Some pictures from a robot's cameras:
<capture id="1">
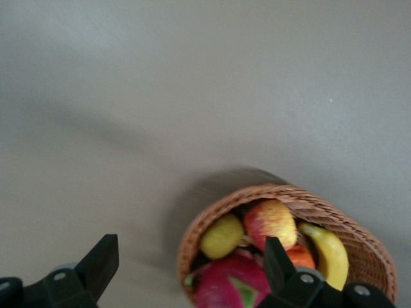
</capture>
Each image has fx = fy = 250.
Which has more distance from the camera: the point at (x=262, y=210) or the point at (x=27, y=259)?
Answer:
point at (x=27, y=259)
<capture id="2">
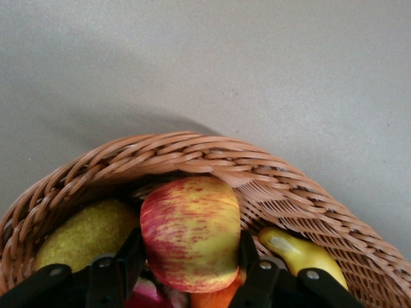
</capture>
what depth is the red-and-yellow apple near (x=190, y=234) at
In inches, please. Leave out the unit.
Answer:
4.8
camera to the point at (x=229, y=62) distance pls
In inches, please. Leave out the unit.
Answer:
7.2
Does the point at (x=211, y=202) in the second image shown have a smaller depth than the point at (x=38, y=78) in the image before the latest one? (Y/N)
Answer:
Y
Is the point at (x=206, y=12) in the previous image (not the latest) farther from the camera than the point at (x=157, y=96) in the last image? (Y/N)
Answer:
Y
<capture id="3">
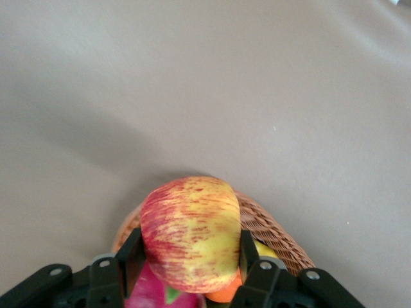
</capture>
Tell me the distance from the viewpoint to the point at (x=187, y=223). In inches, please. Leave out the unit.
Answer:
4.9
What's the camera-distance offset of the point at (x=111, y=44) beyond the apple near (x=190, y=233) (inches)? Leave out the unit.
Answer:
9.0
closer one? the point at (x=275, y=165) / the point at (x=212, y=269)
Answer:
point at (x=212, y=269)
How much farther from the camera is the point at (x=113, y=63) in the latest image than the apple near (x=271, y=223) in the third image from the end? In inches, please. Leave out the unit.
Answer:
2.0
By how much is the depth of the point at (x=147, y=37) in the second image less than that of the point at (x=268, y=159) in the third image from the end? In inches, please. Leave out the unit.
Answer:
7.6
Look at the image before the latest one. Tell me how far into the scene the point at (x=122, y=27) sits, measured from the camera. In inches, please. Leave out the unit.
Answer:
6.8
